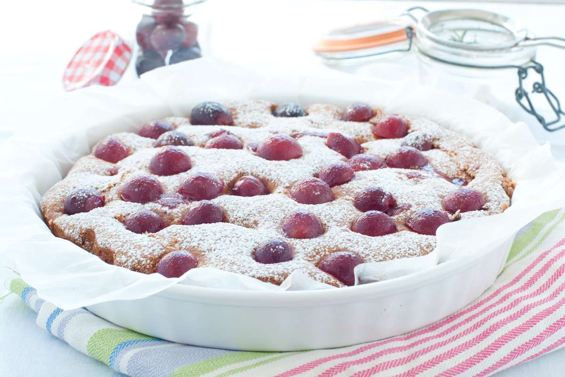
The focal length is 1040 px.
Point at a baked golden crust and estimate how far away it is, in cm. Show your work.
Location: (278, 202)
Edges: (44, 212), (505, 178)
Size in the image = √((505 - 44)² + (212 - 178)²) = 462 px
True size ≈ 27.4 cm
Depth = focal length × true size / size in the image = 1040 × 27.4 / 462 = 61.7 cm
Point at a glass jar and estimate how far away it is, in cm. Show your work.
Location: (473, 55)
Edges: (417, 27), (543, 104)
Size in the image = √((543 - 417)² + (104 - 27)²) = 148 px
True size ≈ 11.0 cm
Depth = focal length × true size / size in the image = 1040 × 11.0 / 148 = 77.3 cm
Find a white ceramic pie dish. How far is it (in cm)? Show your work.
Location: (308, 309)
Edges: (91, 309), (491, 282)
Size in the image = √((491 - 91)² + (309 - 282)²) = 401 px
True size ≈ 20.7 cm
Depth = focal length × true size / size in the image = 1040 × 20.7 / 401 = 53.7 cm
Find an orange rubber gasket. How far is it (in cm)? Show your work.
Location: (360, 42)
Edges: (311, 48), (407, 36)
Size in the image = √((407 - 311)² + (48 - 36)²) = 97 px
True size ≈ 7.6 cm
Depth = focal length × true size / size in the image = 1040 × 7.6 / 97 = 81.5 cm
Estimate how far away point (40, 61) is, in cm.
89.9
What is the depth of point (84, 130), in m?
0.686
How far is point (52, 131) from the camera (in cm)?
68.0
